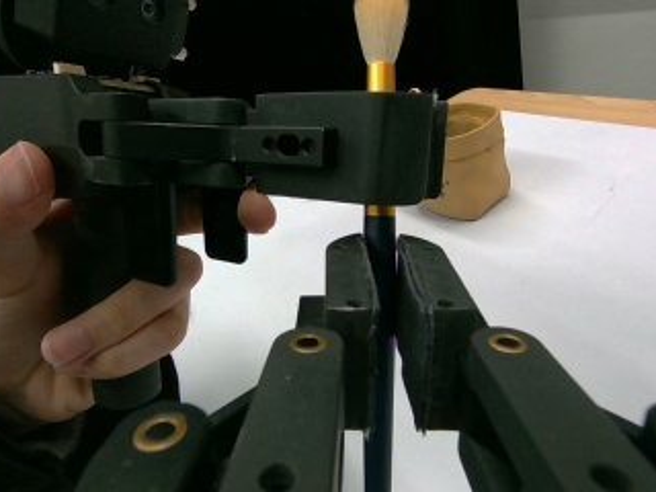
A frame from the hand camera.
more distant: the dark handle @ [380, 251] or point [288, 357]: The dark handle @ [380, 251]
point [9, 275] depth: 5.9 inches
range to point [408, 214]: 15.7 inches
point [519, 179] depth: 15.2 inches
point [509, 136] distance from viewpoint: 18.2 inches
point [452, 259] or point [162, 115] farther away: Point [452, 259]
